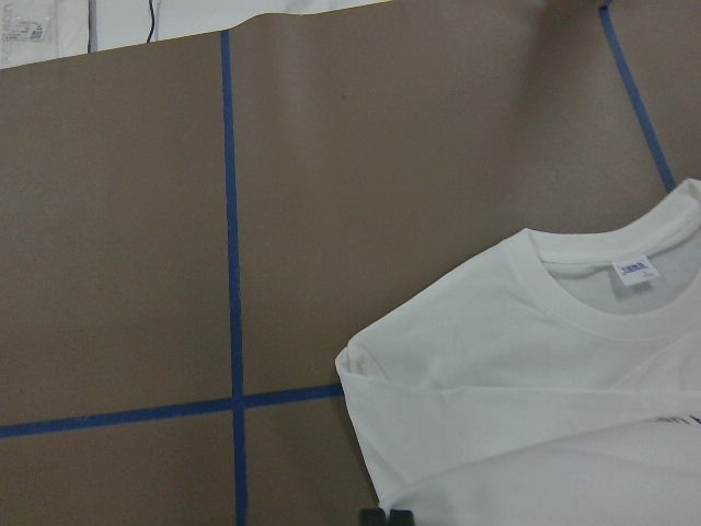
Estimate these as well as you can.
> What is the depth separation between the spot at column 665, row 393 and the spot at column 338, row 145, the farther of the two? Answer in a sentence.
The spot at column 338, row 145 sits 5 in further back.
